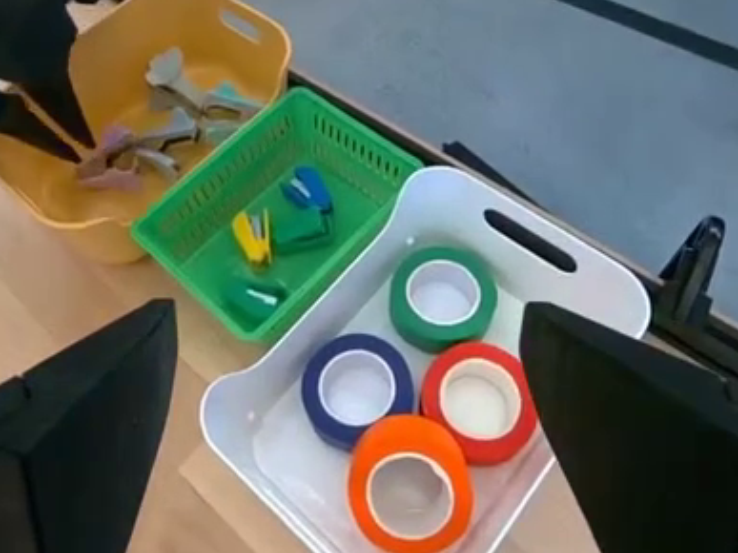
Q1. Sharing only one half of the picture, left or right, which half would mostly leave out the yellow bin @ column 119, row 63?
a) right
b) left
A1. a

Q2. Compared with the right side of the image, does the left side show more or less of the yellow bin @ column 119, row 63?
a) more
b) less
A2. a

